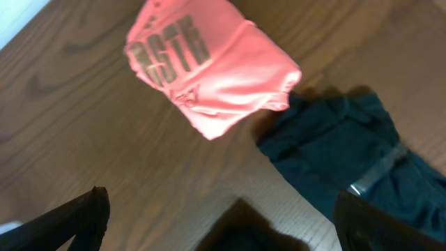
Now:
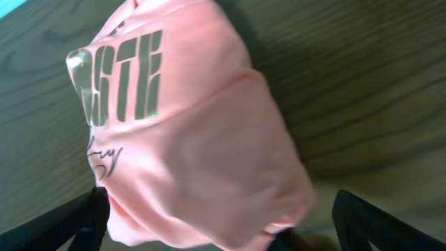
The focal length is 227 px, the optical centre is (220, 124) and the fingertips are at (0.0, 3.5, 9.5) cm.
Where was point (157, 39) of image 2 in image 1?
[189, 19]
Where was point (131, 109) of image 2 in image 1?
[193, 62]
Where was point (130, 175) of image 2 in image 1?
[211, 94]
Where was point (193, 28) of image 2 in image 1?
[209, 7]
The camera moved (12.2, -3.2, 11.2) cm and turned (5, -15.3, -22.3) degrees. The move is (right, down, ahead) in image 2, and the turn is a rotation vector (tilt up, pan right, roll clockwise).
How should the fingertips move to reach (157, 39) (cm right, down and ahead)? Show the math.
In image 1: (189, 19)
Lens distortion: small
With the camera's turn undone = (189, 19) rotated by (-5, 15.3, 22.3) degrees = (287, 48)
Parallax in x = 287 - 157 = 130 px
Pixels from centre = 287 - 220 = 67 px
Depth = (focal length * move right - pixels from centre * move ahead) / parallax = (227 * 12.2 - 67 * 11.2) / 130 = (2769.4 - 750.4) / 130 = 2019 / 130 = 15.5 cm
Right of the camera = (x - centre x) * depth / focal length = (157 - 220) * 15.5 / 227 = -4.3 cm
Down from the camera = (y - centre y) * depth / focal length = (39 - 124) * 15.5 / 227 = -5.8 cm
Offset = (right, down, depth) - fingertips = (-4.3, -5.8, 15.5) - (0.0, 3.5, 9.5) = (-4.3, -9.3, 6.0) cm
Between the fingers? no
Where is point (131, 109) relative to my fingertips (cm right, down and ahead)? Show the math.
In image 1: (193, 62)
Lens distortion: small
With the camera's turn undone = (193, 62) rotated by (-5, 15.3, 22.3) degrees = (274, 88)
Parallax in x = 274 - 131 = 143 px
Pixels from centre = 274 - 220 = 54 px
Depth = (focal length * move right - pixels from centre * move ahead) / parallax = (227 * 12.2 - 54 * 11.2) / 143 = (2769.4 - 604.8) / 143 = 2164.6 / 143 = 15.1 cm
Right of the camera = (x - centre x) * depth / focal length = (131 - 220) * 15.1 / 227 = -5.9 cm
Down from the camera = (y - centre y) * depth / focal length = (109 - 124) * 15.1 / 227 = -1.0 cm
Offset = (right, down, depth) - fingertips = (-5.9, -1.0, 15.1) - (0.0, 3.5, 9.5) = (-5.9, -4.5, 5.6) cm
Between the fingers? no
